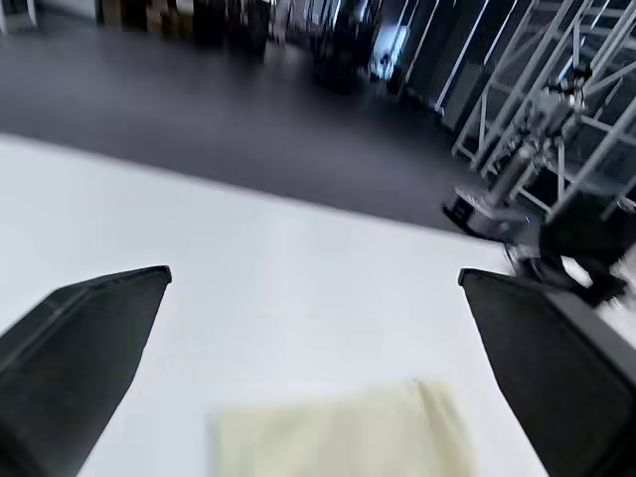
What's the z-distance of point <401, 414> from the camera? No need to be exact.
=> 22 centimeters
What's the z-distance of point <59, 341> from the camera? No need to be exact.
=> 5 centimeters
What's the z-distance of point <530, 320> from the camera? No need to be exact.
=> 7 centimeters
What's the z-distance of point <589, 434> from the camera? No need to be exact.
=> 5 centimeters
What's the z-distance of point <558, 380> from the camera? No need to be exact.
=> 6 centimeters
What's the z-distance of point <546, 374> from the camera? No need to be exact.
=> 6 centimeters
